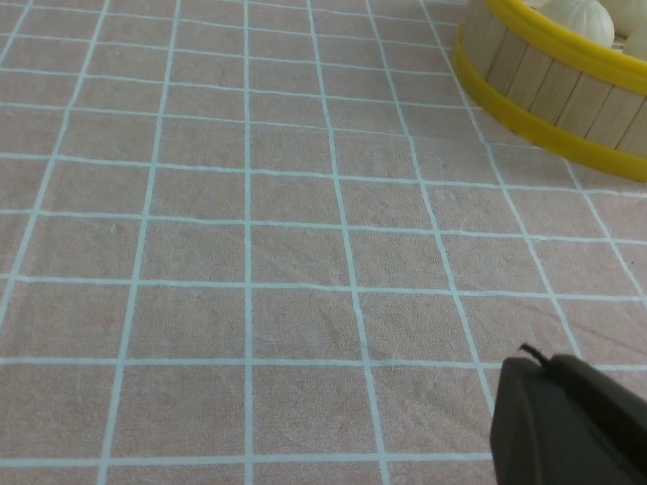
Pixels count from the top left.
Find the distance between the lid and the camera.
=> I don't see any lid in this image.
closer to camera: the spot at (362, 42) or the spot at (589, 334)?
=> The spot at (589, 334).
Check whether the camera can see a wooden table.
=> No.
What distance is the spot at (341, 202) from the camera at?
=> Approximately 31.7 centimeters.
